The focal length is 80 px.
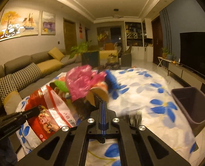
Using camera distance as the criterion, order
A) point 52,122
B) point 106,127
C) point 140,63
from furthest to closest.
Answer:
point 140,63, point 52,122, point 106,127

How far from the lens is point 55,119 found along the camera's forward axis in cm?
14.0

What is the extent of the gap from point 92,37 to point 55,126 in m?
5.573

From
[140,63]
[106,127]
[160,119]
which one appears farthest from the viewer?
[140,63]

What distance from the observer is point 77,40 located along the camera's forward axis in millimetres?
3337

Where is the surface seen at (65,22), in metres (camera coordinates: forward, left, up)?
(2.301, 1.430, 2.345)

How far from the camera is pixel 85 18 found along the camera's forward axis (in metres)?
3.207

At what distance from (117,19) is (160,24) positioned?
102.95 inches

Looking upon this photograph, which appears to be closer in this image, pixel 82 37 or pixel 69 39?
pixel 69 39

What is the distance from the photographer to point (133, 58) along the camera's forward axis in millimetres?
4552

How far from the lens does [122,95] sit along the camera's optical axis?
27.6 cm

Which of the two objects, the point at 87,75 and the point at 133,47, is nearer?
the point at 87,75

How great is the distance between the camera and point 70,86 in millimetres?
192

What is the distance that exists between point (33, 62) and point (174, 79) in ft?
10.652

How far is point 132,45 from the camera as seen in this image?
4343 mm

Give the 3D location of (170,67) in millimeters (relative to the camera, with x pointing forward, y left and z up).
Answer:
(1655, -1800, 434)

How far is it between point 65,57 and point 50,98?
7.100 feet

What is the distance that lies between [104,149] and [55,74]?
55.12 inches

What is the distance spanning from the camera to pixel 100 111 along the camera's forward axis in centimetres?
9.8

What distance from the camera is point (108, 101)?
0.270 metres

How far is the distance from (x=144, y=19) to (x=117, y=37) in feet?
6.727

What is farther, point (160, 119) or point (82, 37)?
point (82, 37)

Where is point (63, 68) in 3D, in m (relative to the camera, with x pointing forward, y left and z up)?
(1.653, 0.841, 0.314)
